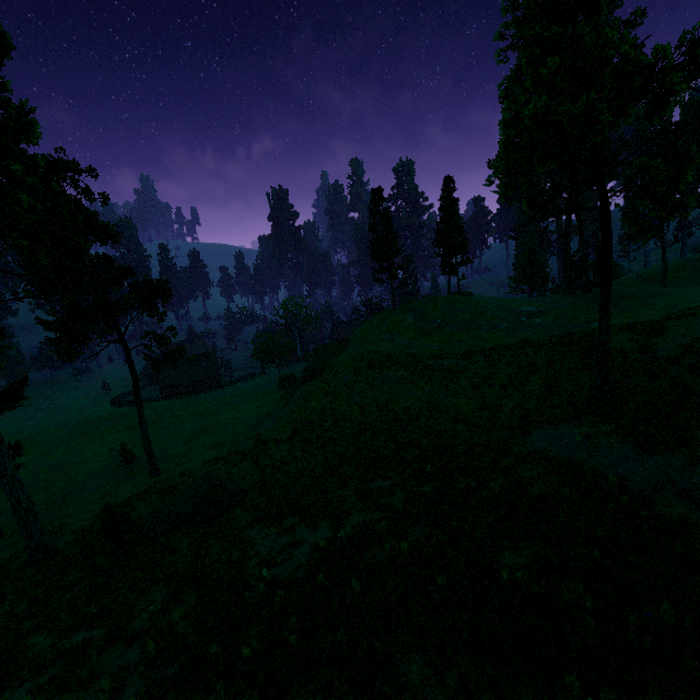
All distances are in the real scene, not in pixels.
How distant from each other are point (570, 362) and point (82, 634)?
2960cm

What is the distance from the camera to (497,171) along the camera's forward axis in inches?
681

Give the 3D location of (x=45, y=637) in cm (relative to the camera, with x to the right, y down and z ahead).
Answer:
(-1286, 1212, 1477)

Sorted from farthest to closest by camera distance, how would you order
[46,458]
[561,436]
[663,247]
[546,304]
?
[663,247], [46,458], [546,304], [561,436]

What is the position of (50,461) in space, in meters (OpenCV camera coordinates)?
(-41.35, 15.34, 48.38)

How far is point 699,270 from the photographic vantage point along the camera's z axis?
56.8m

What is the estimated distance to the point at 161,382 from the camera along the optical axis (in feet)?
251

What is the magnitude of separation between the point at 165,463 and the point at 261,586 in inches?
1365

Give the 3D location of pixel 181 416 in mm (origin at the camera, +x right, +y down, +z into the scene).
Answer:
(-28984, 11350, 60031)

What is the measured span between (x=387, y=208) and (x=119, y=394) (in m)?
68.6

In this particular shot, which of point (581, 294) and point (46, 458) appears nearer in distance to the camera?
point (581, 294)

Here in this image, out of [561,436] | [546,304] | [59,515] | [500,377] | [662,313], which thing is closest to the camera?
[561,436]

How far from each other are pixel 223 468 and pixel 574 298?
46.1 m

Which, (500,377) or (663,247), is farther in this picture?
(663,247)

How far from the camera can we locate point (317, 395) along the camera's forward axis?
115 ft

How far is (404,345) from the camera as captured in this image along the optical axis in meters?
42.3

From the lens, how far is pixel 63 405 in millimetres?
77375

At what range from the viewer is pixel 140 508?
28.5 m

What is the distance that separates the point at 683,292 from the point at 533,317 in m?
16.0

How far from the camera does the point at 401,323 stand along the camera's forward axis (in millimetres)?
45844

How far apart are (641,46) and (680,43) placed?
120 ft

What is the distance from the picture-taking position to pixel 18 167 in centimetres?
1984
